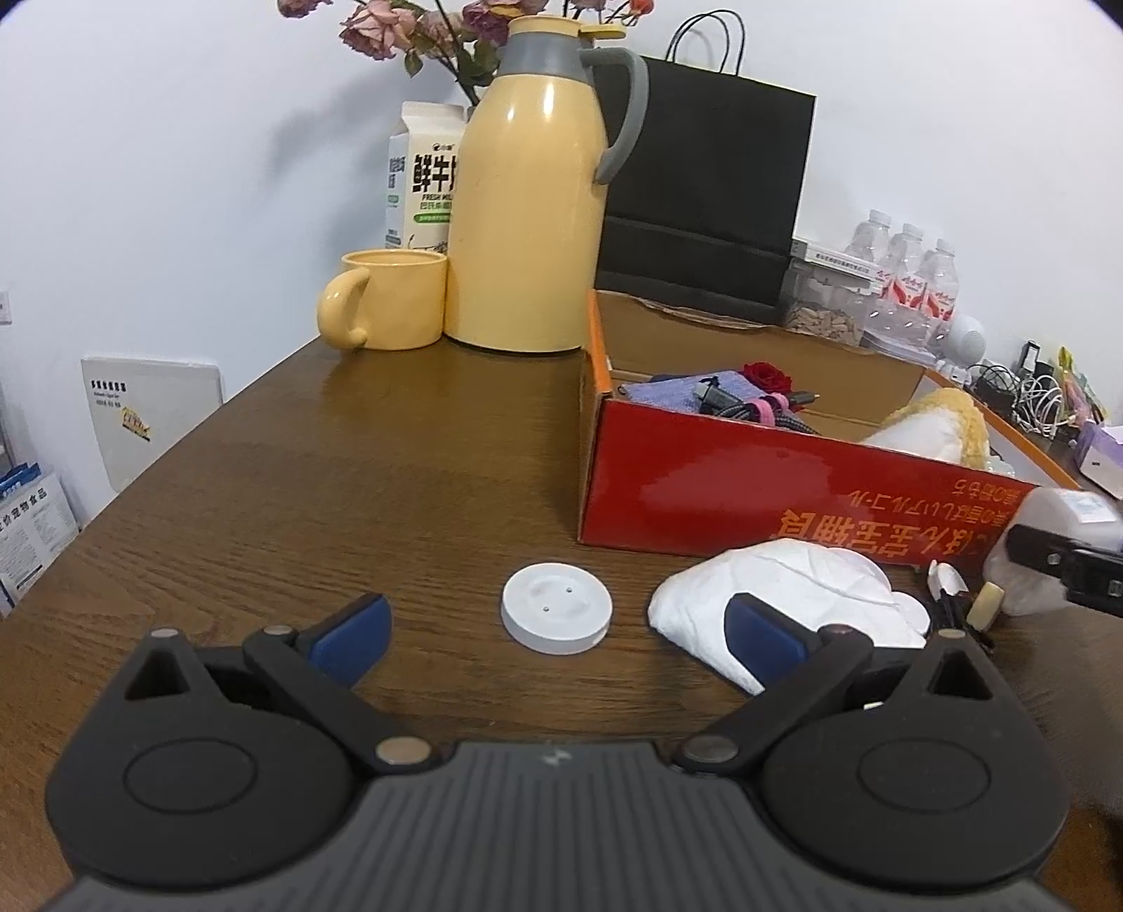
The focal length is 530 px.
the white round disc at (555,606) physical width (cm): 4.0
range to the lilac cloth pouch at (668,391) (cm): 31.8
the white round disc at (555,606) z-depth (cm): 18.4
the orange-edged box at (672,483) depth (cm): 20.9
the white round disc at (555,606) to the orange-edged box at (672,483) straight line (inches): 2.7
